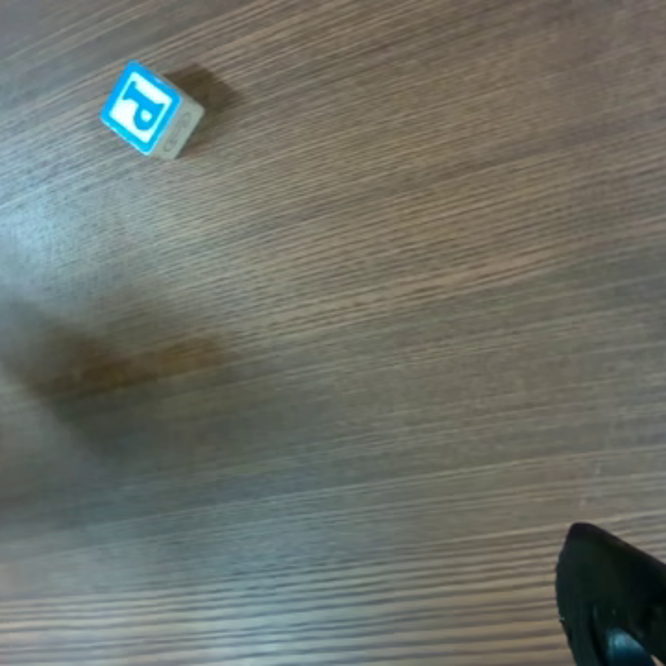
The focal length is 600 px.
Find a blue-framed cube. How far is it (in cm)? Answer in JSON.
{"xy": [154, 113], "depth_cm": 26.0}
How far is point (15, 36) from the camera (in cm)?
30.0
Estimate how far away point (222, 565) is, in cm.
33.2
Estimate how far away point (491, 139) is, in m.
0.256
